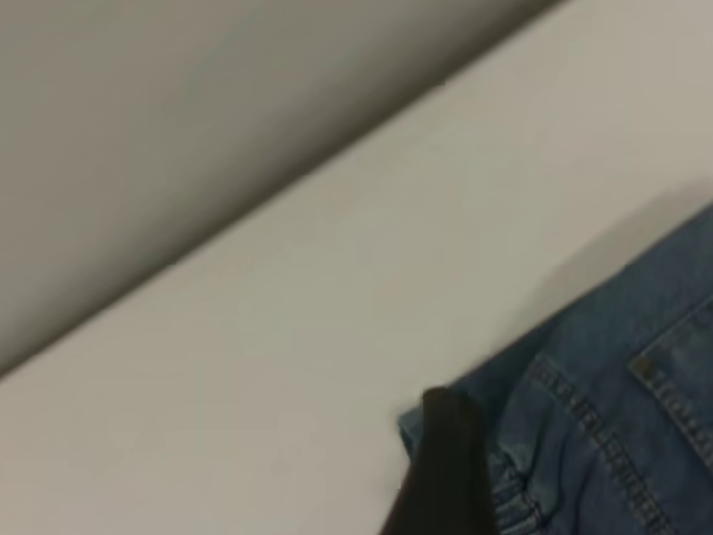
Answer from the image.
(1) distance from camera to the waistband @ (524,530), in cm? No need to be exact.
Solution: 44 centimetres from the camera.
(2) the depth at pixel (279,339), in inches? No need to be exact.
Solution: I'd say 21 inches.
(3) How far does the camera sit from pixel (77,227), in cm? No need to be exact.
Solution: Approximately 55 centimetres.
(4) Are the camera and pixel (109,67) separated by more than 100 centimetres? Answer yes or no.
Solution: No.
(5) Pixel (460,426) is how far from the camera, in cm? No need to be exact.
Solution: Maybe 11 centimetres.
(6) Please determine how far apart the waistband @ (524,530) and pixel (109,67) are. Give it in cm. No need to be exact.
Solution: roughly 32 centimetres
